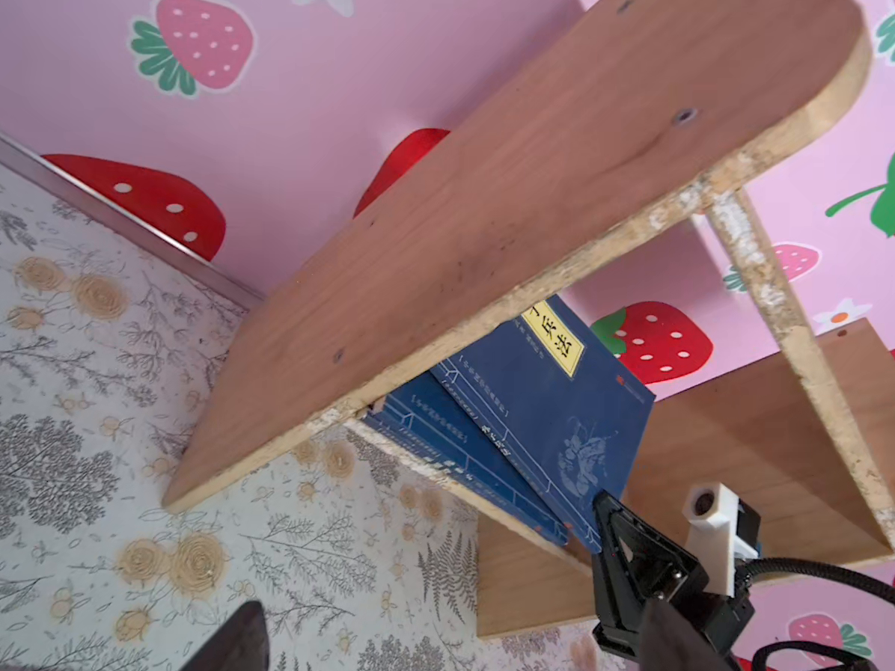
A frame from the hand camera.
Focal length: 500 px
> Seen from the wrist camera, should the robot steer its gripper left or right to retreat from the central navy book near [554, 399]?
Left
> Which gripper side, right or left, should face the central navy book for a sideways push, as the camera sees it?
Right
